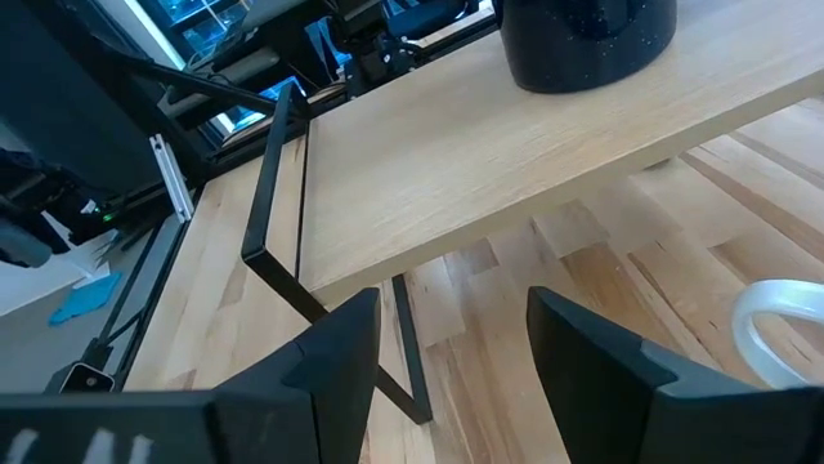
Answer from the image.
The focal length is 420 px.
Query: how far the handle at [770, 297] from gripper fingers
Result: Something like 13.4 centimeters.
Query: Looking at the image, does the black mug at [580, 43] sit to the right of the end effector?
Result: Yes.
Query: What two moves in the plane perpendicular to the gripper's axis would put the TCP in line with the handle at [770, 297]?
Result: You'd move 12.4 centimeters right and 2.3 centimeters down.
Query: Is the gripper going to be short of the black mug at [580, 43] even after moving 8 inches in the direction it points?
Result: No.
